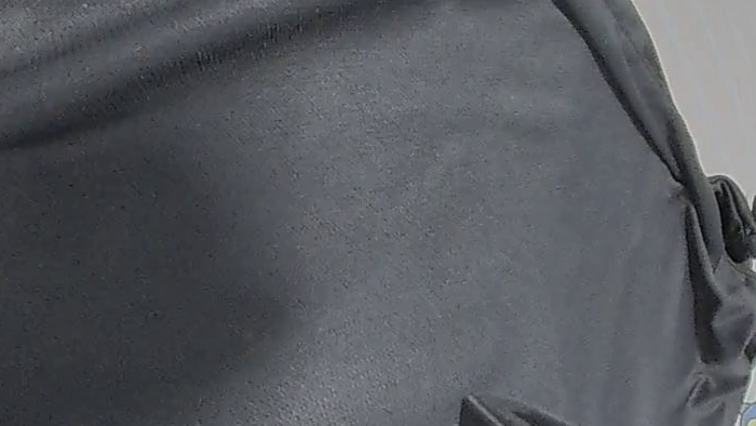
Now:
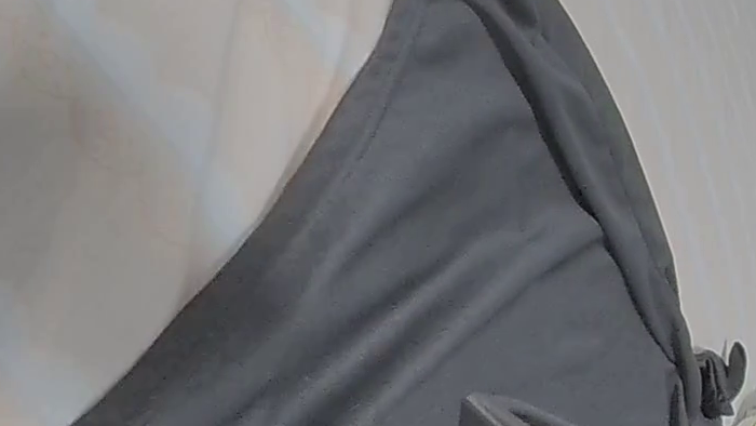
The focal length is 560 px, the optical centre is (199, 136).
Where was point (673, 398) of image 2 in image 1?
[686, 226]
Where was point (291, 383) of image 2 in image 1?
out of view
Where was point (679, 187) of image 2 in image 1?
out of view
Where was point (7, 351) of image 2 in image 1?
out of view
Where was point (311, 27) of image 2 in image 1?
out of view
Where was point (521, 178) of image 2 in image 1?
out of view
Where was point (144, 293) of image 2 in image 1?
out of view
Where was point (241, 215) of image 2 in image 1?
out of view
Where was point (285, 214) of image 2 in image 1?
out of view
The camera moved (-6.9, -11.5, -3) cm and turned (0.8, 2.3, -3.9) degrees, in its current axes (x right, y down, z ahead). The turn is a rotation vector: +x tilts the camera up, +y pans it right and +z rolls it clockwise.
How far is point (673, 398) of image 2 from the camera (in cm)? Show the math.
In image 1: (686, 226)
Lens distortion: too large to triangulate
Depth by eye ≈ 32.0 cm
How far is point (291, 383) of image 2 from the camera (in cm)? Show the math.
In image 1: out of view, so can't triangulate
Depth by eye ≈ 16.7 cm
